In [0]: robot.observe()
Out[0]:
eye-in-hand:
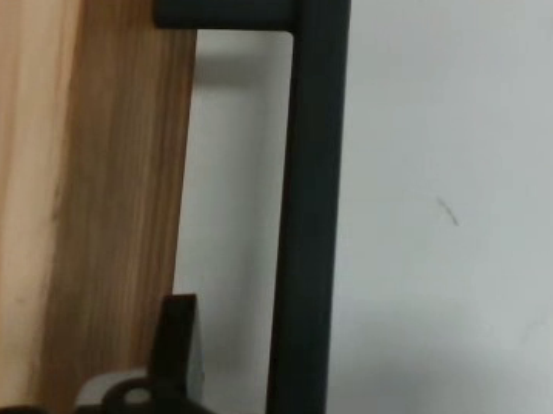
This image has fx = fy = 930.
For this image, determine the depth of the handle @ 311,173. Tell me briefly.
That's 23.6cm.
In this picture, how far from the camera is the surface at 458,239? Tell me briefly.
Roughly 29.2cm.
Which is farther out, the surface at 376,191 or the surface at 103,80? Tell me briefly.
I think the surface at 376,191.
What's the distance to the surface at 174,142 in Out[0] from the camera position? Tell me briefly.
It's 29.0cm away.
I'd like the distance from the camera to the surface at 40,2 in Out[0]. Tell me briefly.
Approximately 19.9cm.
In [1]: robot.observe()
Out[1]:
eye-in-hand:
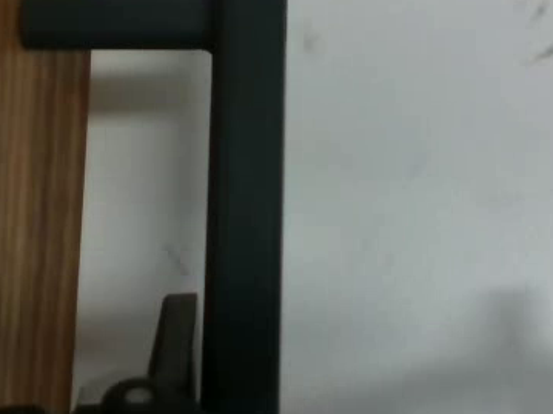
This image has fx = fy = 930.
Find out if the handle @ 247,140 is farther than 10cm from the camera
yes
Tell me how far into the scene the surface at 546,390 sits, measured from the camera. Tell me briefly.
It's 22.8cm away.
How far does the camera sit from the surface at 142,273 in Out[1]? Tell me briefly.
Maybe 24.1cm.
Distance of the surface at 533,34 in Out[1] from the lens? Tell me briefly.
Its depth is about 24.5cm.
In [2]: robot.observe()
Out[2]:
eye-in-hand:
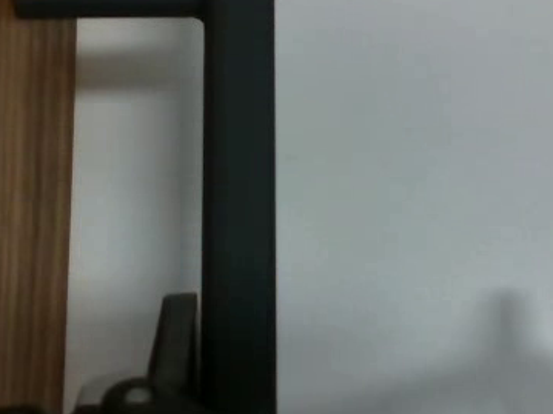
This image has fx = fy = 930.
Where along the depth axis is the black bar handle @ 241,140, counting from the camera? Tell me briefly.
Somewhere near 18.4cm.
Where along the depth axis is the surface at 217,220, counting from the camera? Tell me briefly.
Around 18.0cm.
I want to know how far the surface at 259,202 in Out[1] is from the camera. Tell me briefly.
Roughly 17.7cm from the viewpoint.
